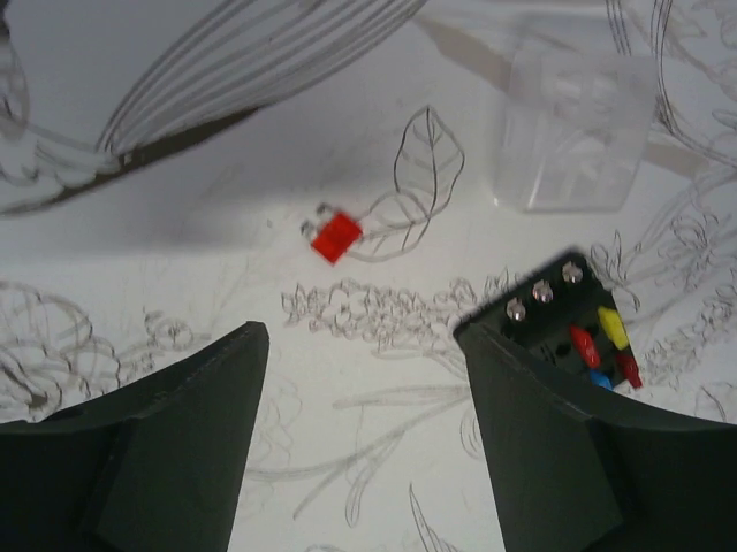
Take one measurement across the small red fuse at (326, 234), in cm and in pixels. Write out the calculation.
Real size ≈ 1.9 cm
Edge pixels: (313, 248), (346, 215)
Size in the image = √((346 - 313)² + (248 - 215)²) = 47 px
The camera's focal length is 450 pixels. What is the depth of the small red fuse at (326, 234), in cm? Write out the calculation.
Depth = focal length · real size / size in the image = 450 · 1.9 / 47 = 18.2 cm
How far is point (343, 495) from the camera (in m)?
0.23
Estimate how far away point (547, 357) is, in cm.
20.3
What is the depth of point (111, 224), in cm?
16.0
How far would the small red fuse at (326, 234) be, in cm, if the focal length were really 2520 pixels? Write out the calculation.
Depth = focal length · real size / size in the image = 2520 · 1.9 / 47 = 101.9 cm
